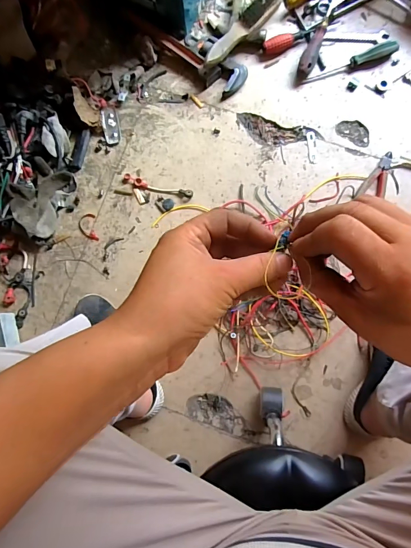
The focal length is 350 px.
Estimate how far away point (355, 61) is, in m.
0.692
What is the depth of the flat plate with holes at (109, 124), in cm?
72.3
